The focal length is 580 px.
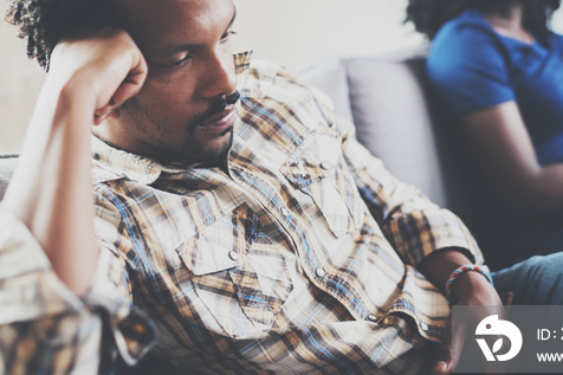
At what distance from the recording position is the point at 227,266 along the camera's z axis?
0.83 metres

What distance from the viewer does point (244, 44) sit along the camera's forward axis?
2.72 m

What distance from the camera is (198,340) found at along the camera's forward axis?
800 millimetres

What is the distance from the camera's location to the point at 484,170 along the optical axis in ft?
4.51

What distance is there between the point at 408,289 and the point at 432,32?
36.9 inches

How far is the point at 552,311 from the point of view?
1026 millimetres

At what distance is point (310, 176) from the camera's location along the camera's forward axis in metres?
0.98

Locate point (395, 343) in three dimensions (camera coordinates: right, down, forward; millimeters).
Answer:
(171, 234, 890)

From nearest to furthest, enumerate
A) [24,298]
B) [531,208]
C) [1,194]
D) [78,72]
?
[24,298] < [78,72] < [1,194] < [531,208]

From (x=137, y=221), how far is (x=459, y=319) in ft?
1.74

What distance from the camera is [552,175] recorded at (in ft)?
4.32

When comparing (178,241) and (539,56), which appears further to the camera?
(539,56)

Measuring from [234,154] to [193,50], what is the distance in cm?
19

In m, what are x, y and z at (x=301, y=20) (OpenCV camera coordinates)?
(0.09, -0.78, 2.69)

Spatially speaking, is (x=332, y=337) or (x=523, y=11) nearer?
(x=332, y=337)

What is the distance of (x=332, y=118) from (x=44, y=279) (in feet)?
2.24

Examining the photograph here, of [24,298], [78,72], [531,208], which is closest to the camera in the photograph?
[24,298]

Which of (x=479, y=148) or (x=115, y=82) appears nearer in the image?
(x=115, y=82)

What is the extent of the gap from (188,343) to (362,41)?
7.22 ft

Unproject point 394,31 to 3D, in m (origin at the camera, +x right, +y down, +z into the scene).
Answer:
(0.53, -0.74, 2.74)

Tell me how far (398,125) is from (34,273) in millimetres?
1006

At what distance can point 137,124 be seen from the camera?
33.5 inches

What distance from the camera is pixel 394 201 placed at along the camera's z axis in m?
1.12
